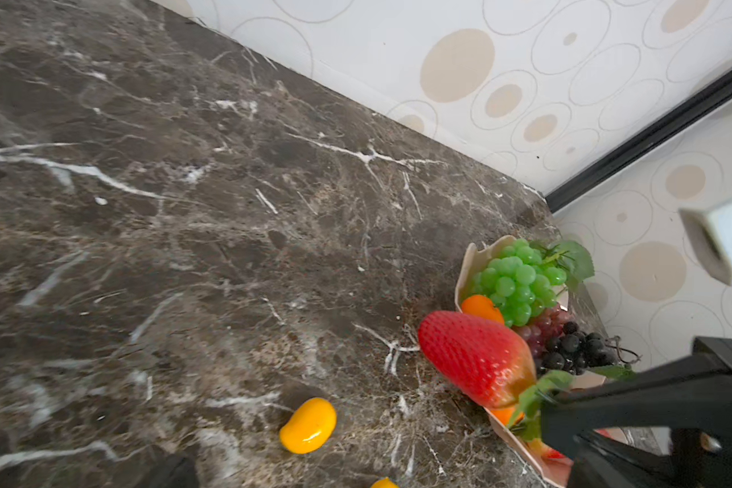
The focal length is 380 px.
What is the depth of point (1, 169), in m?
0.22
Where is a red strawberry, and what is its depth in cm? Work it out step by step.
Position in the image: (478, 353)
Opposite edges: (453, 382), (501, 325)
Size in pixels = sqrt((501 - 453)^2 + (382 - 325)^2) = 75 px
Actual size ≈ 3.6 cm
Depth = focal length * actual size / size in pixels = 380 * 3.6 / 75 = 18.2 cm
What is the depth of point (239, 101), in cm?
36.9
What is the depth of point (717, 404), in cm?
14.7
